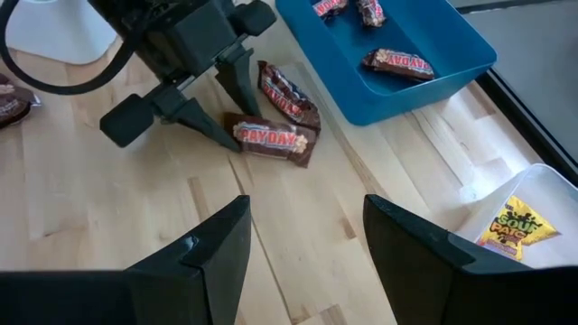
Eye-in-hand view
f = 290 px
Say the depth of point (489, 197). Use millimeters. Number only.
305

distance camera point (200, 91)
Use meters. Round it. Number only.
0.33

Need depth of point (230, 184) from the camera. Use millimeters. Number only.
287

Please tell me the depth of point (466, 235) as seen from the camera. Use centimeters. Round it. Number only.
27

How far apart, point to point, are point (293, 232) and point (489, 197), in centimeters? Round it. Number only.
21

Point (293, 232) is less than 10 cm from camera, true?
no

